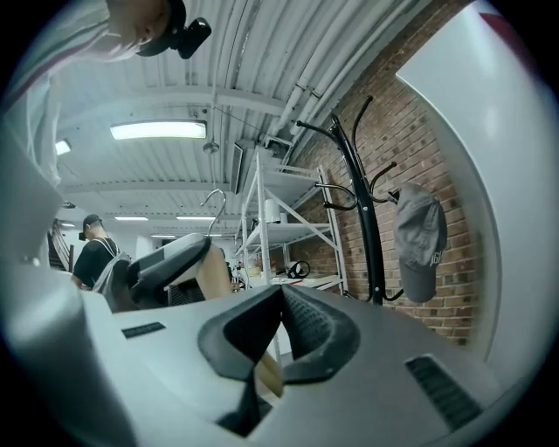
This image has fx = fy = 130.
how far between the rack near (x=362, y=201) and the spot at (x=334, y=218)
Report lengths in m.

Best guess: 0.665 m.

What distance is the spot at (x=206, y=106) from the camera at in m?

Roughly 1.113 m from the viewpoint.

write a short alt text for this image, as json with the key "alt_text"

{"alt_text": "wide fisheye view past gripper fingers of a room with a coat stand holding a grey cap, white shelving and ceiling lights"}

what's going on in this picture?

it's a fisheye view from a gripper in a workshop-like room, with a black coat stand, white shelves and a couple of people around.

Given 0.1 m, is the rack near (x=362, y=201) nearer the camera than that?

No.

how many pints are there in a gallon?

there are 8 pints in a gallon.

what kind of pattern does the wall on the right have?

rows of bricks

